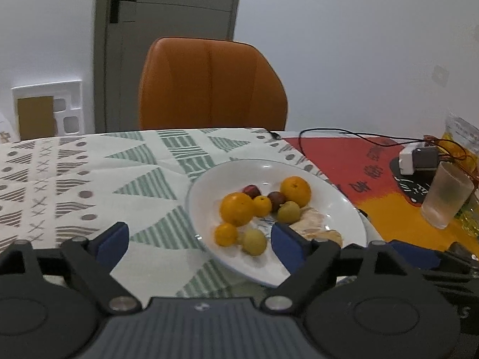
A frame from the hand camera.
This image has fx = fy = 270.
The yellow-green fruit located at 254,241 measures 1.1 in across.
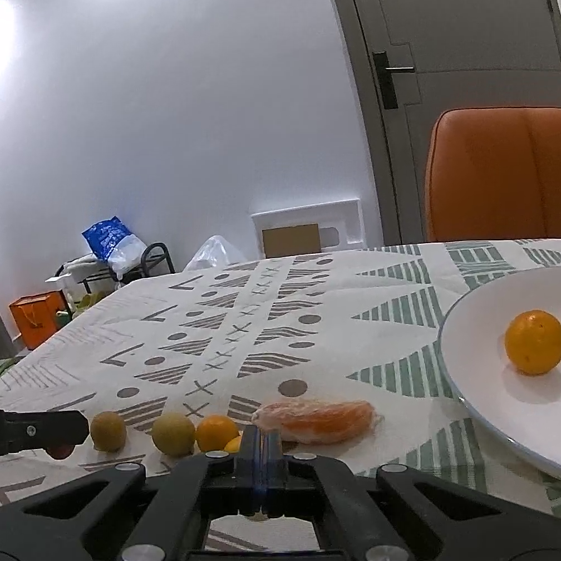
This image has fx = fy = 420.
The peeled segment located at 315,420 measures 1.0 in across.
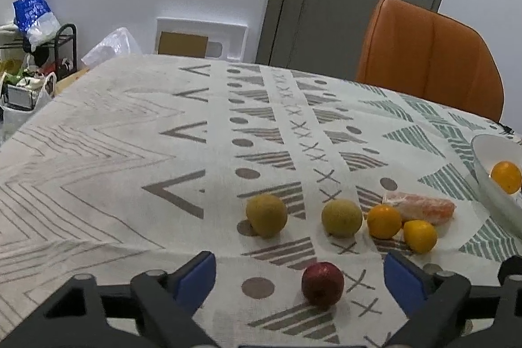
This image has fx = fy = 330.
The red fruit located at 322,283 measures 0.9 in across.
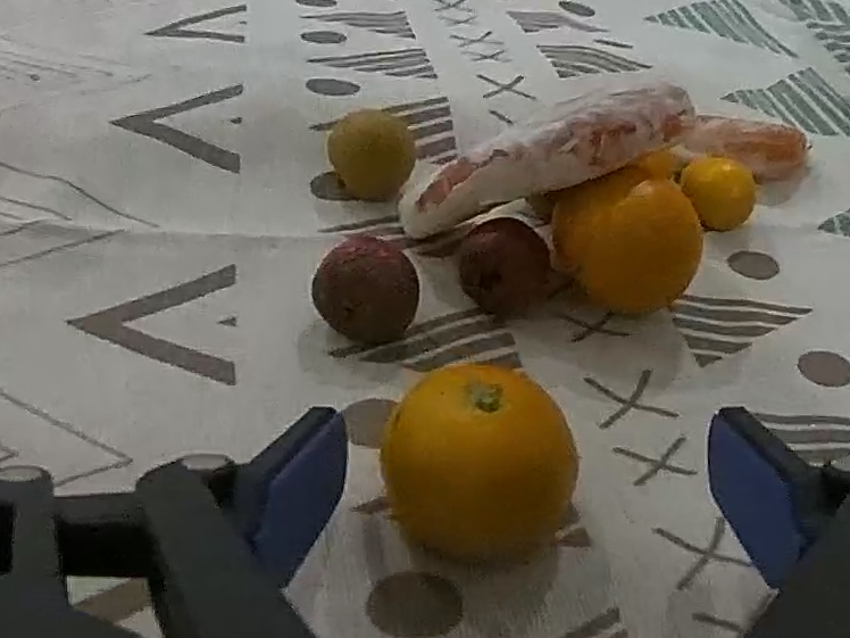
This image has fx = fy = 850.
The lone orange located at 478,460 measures 1.5 in across.
